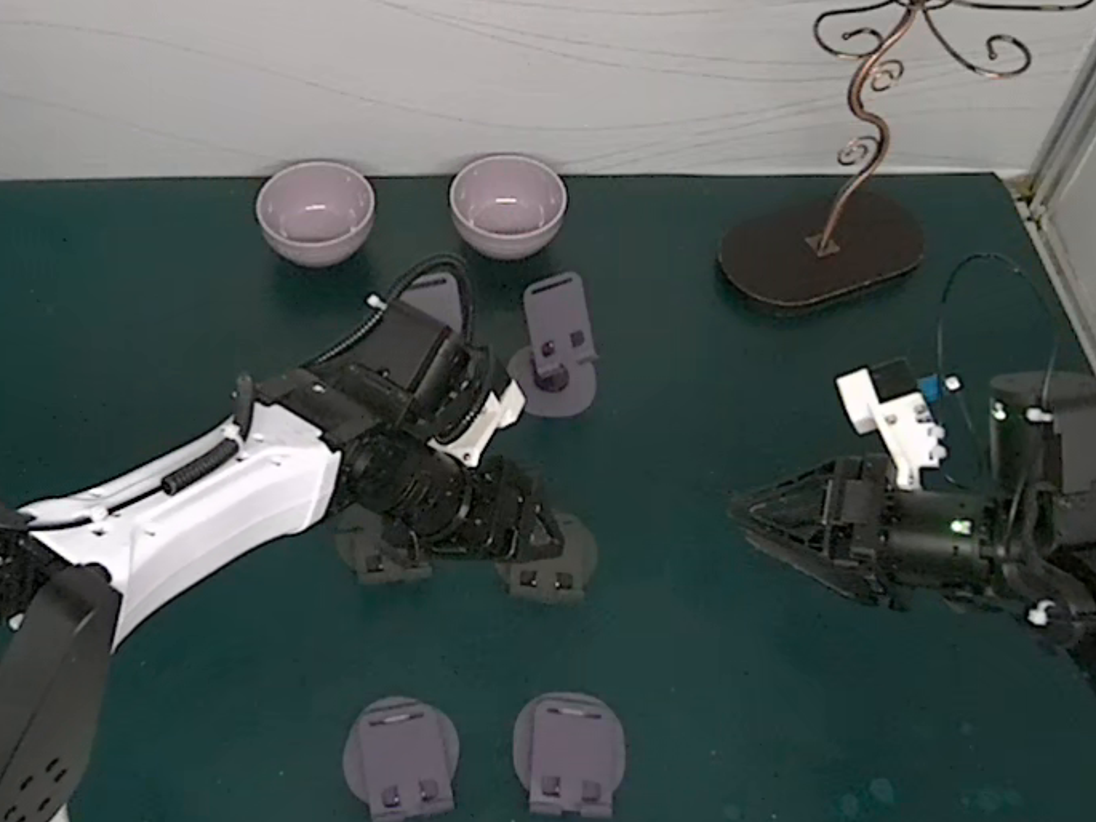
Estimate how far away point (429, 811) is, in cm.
82.4
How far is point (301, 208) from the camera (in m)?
1.175
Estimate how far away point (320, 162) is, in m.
1.184
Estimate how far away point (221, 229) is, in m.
1.146
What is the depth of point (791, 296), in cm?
113.6
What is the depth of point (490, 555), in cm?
78.2
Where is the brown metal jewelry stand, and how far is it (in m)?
(820, 253), 1.172 m
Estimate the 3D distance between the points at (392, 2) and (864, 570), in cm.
68.6
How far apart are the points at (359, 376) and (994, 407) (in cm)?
36.7
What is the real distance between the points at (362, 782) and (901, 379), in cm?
46.7
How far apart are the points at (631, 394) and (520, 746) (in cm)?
34.1
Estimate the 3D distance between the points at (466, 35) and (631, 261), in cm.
28.4
